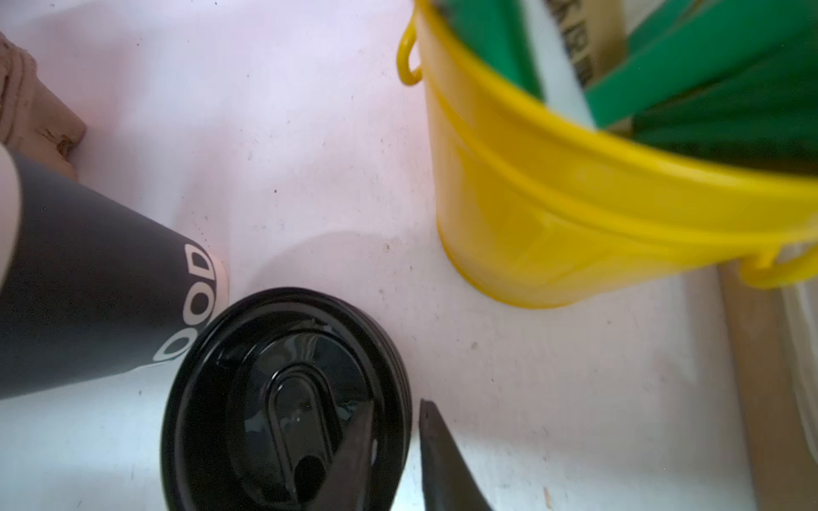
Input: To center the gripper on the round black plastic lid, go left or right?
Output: Left
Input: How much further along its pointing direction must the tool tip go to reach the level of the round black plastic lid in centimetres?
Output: 2.6 centimetres
